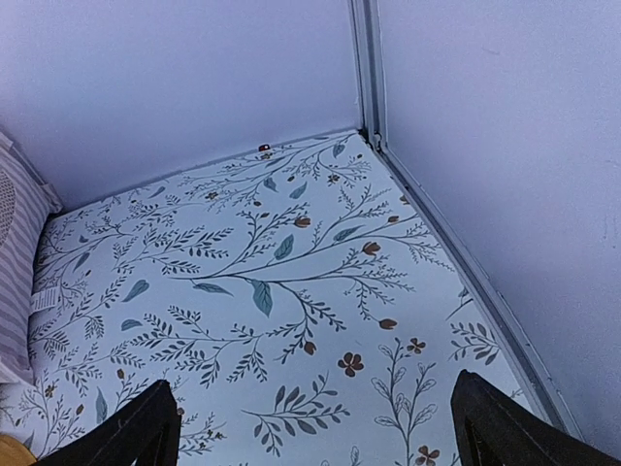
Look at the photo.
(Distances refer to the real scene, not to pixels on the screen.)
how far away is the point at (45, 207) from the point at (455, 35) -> 56.2 centimetres
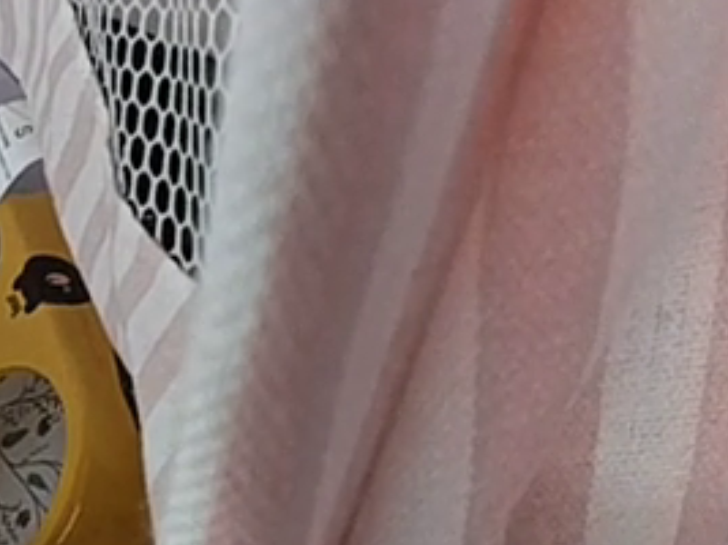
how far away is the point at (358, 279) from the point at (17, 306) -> 47.0 centimetres
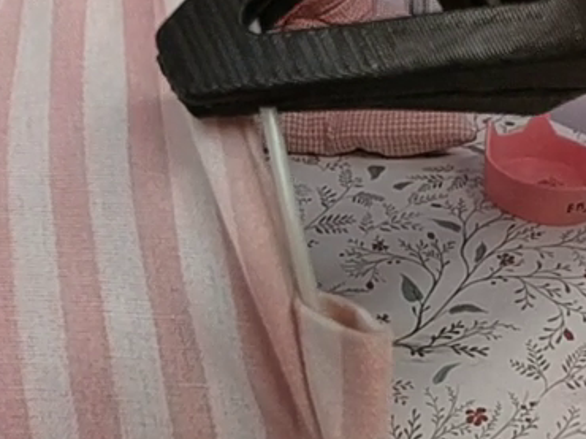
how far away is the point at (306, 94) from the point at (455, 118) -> 48.5 centimetres
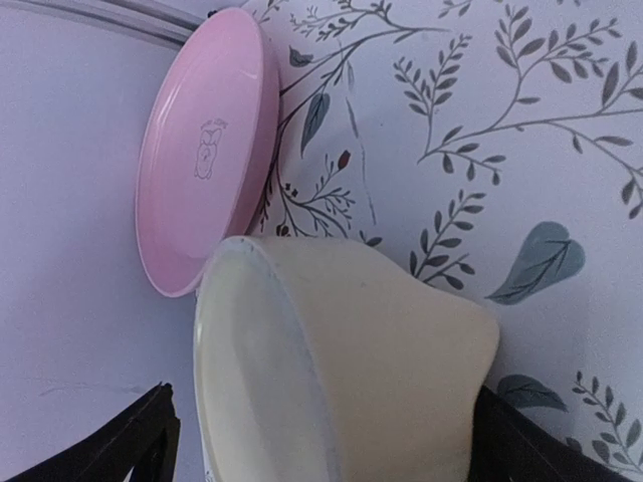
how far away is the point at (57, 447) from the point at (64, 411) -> 3.7 centimetres
